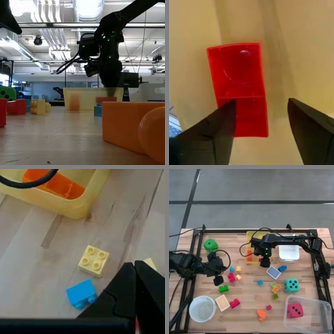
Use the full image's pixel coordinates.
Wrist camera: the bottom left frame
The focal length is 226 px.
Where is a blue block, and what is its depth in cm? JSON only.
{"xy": [81, 294], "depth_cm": 26.4}
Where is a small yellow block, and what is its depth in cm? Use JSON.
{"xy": [94, 259], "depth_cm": 29.5}
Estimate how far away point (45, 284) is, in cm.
30.2
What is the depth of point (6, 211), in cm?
35.1
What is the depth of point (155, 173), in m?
0.38
